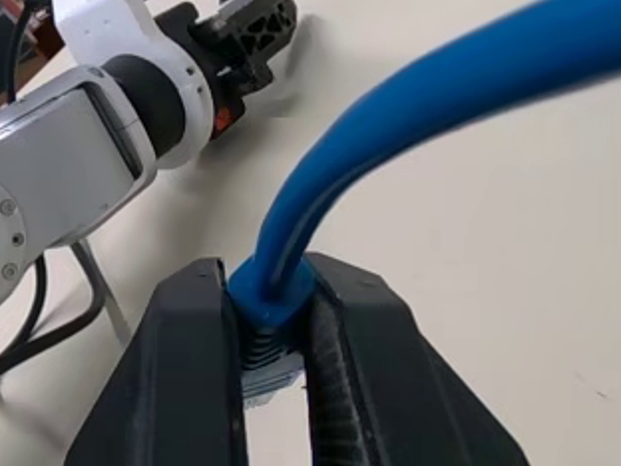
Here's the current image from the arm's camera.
Along the camera's optical axis, how much farther is the spot at pixel (68, 110) than the spot at pixel (610, 335)? Tell me briefly.
It's 6.9 centimetres deeper.
Does the camera see the spot at pixel (391, 341) from a shorter distance than the spot at pixel (142, 285)? Write 1 for yes and 0 for no.
1
What's the depth of the spot at pixel (235, 212) in this frame? Tell me briefly.
Depth: 33.2 centimetres.
Camera-to-spot at pixel (361, 130) range? Tell me briefly.
Looks like 6.5 centimetres.
If I drew a straight line from the spot at pixel (361, 130) to the spot at pixel (391, 341), how long would it be? Tell me briefly.
Close to 2.2 centimetres.
Estimate how far from the lens the spot at pixel (64, 170) is. Tell me briefly.
27.3 centimetres, roughly.
Estimate how far the spot at pixel (64, 170) lies from the spot at pixel (610, 335) in the physical scene. Tell me briefly.
Just about 18.0 centimetres.
